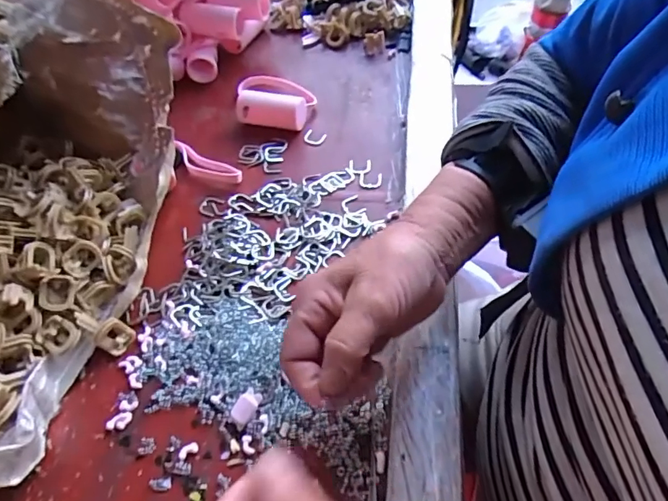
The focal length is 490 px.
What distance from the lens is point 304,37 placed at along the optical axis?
1.842 ft

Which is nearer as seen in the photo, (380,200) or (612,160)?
(612,160)

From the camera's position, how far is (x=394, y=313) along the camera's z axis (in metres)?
0.242

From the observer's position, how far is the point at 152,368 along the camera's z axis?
0.345 metres

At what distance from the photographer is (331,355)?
23.7 centimetres

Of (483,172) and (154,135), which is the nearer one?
(483,172)

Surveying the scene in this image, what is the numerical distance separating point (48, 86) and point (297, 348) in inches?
13.17

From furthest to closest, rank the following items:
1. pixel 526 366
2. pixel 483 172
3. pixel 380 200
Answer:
pixel 380 200 → pixel 526 366 → pixel 483 172

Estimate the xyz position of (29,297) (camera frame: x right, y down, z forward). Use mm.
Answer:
(-202, 31, 329)

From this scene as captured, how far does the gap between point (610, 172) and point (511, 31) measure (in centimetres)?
118.4

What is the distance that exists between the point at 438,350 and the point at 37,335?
270 mm

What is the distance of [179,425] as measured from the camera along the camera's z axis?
0.322 metres

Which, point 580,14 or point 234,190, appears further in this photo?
point 234,190

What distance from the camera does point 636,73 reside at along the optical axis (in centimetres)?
20.5

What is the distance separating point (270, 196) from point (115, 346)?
0.554ft

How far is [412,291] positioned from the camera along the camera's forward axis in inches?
9.90

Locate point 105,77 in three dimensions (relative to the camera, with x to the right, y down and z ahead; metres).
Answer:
(-0.191, -0.145, 0.410)

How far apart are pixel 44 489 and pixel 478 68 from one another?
125.7 centimetres

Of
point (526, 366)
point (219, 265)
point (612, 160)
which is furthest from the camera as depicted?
point (219, 265)

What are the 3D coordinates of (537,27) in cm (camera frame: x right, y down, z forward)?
(48.6, -53.4, 115.7)

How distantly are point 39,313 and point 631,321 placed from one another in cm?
34.5

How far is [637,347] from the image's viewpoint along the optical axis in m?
0.166

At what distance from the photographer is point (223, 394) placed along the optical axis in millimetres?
329
